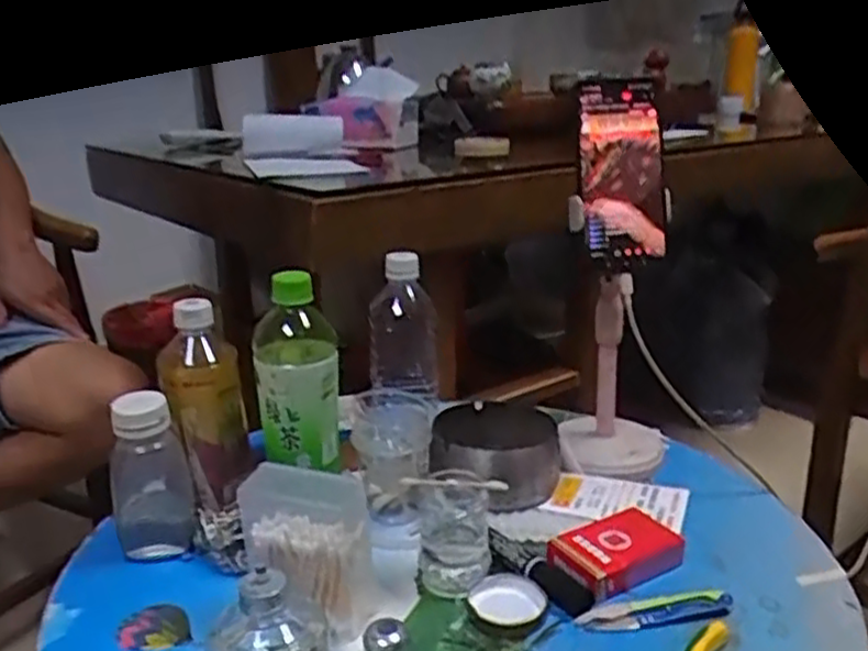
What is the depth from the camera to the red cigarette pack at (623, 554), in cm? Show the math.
Edge pixels: (564, 573), (672, 530)
Actual size across the view ~ 8.7 cm
Size in pixels = sqrt((672 - 564)**2 + (573 - 530)**2) = 116 px
Focal length ~ 790 px
Distance = focal length * actual size / size in pixels = 790 * 8.7 / 116 = 59.2 cm
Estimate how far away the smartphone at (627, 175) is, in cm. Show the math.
Edge pixels: (622, 77), (621, 274)
Actual size across the view ~ 16.5 cm
Size in pixels = sqrt((622 - 621)**2 + (274 - 77)**2) = 197 px
Distance = focal length * actual size / size in pixels = 790 * 16.5 / 197 = 66.2 cm
